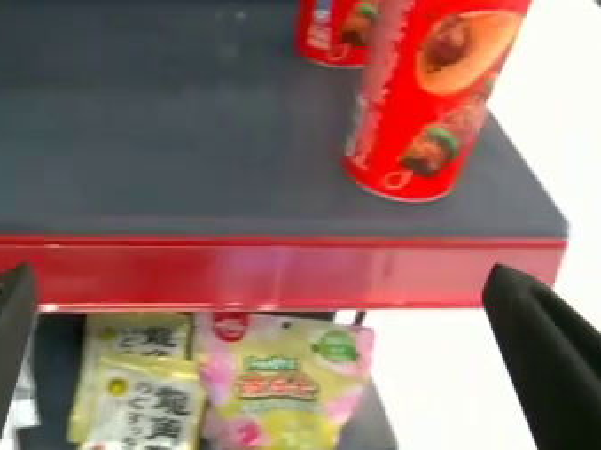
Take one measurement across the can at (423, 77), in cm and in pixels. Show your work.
Real size: about 5.8 cm
Edges: (369, 56), (485, 101)
Size in the image = sqrt((485 - 369)^2 + (101 - 56)^2) = 124 px
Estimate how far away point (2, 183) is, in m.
0.305
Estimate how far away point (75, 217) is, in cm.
28.9
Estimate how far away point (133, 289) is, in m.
0.298
